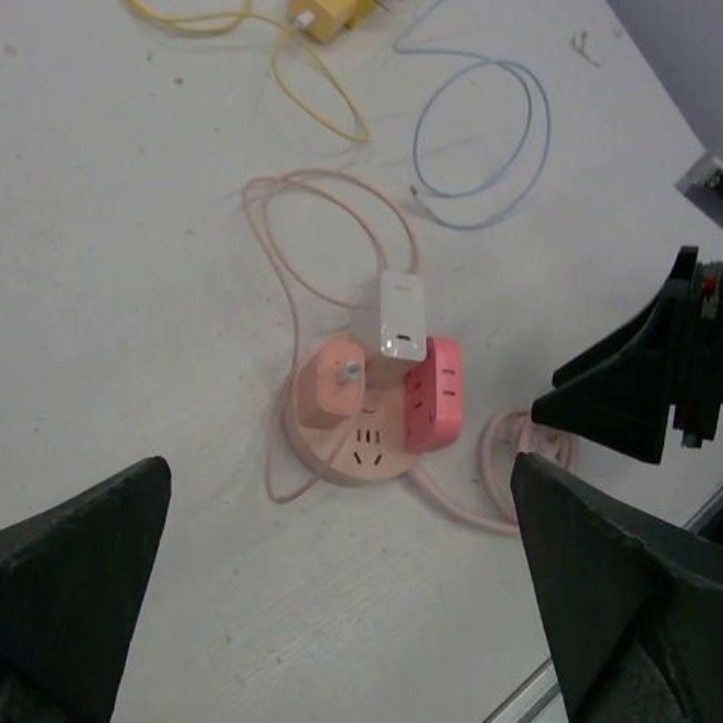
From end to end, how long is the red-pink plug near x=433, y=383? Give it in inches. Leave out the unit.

2.6

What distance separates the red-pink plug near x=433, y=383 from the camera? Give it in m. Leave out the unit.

0.337

